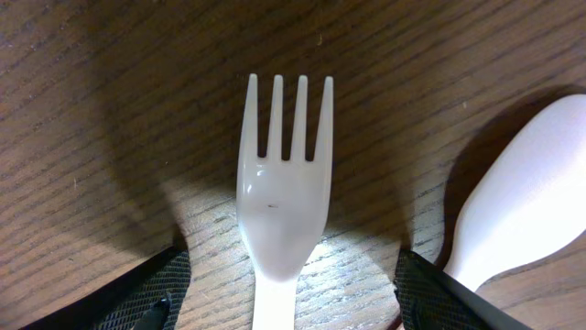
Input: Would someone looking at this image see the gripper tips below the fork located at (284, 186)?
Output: yes
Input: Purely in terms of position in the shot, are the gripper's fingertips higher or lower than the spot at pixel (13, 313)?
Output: higher
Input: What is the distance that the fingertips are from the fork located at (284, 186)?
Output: approx 0.03 meters
